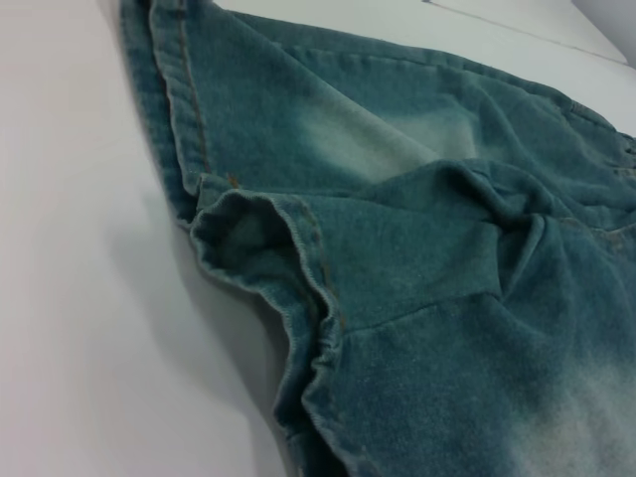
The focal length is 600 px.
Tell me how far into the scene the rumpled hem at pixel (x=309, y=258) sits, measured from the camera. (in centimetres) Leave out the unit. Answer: 23.2
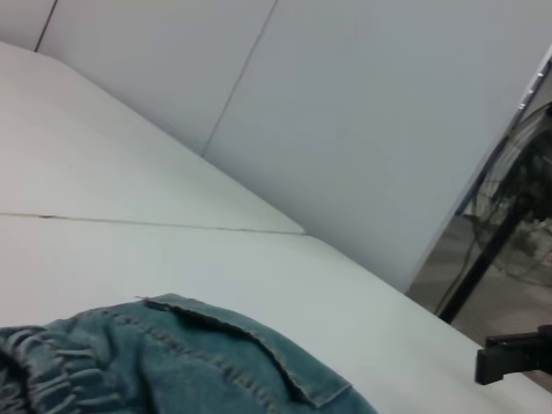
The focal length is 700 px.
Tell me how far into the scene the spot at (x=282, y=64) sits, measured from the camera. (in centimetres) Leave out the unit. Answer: 105.7
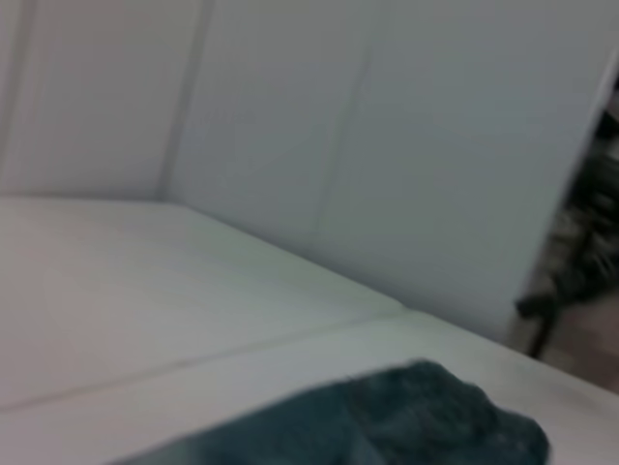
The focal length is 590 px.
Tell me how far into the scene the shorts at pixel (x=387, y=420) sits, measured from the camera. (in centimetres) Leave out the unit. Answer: 49.6
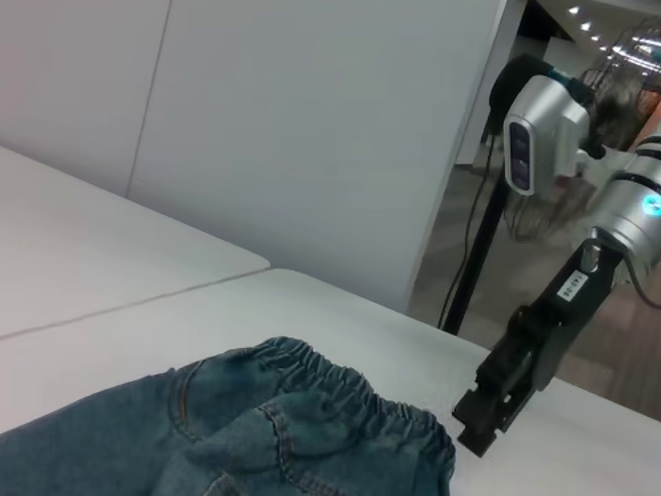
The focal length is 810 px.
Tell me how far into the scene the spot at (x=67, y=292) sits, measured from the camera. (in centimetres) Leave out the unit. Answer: 65.2
